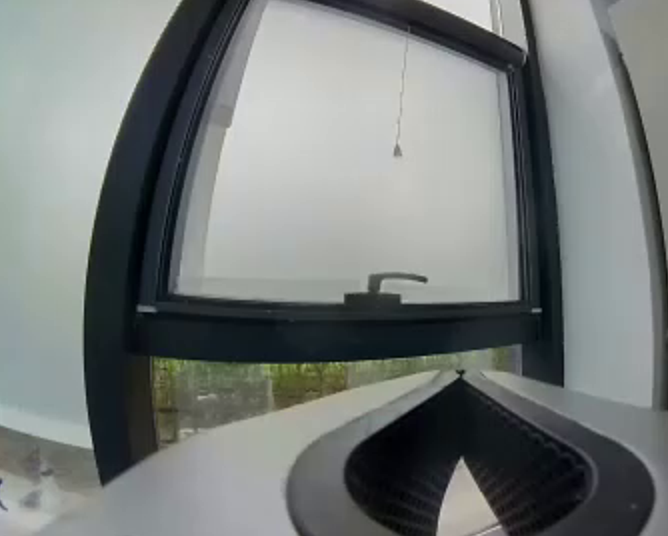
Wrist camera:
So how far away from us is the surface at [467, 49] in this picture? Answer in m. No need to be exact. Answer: Roughly 0.69 meters from the viewpoint.
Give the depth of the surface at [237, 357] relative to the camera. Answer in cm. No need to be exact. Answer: The surface at [237, 357] sits about 58 centimeters away.
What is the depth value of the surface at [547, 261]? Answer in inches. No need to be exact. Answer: Roughly 25 inches.
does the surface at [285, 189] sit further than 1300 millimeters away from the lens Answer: No
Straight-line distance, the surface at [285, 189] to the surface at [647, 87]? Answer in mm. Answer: Best guess: 825 millimeters.
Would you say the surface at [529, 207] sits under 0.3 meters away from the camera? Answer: No
